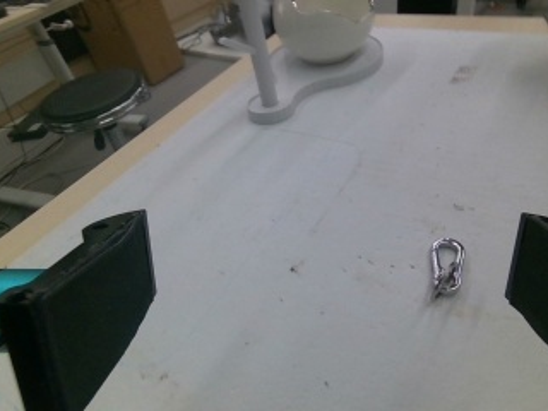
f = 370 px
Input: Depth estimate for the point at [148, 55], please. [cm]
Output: 218.6 cm
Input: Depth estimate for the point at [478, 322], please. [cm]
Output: 23.1 cm
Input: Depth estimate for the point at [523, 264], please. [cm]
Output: 8.8 cm
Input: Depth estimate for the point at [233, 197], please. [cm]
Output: 36.4 cm
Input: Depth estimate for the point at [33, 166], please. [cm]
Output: 183.0 cm
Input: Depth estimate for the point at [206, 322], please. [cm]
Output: 27.0 cm
